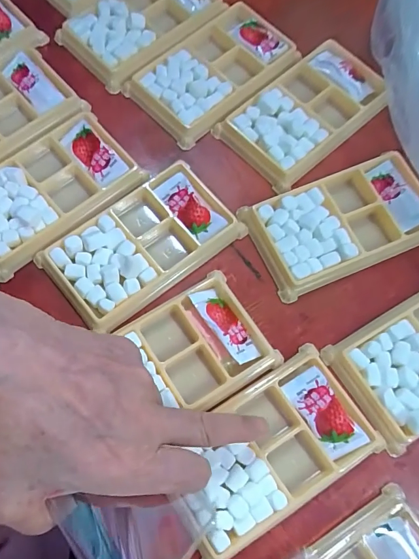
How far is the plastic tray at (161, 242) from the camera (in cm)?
28.4
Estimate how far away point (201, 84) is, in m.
0.317
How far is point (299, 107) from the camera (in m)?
0.309
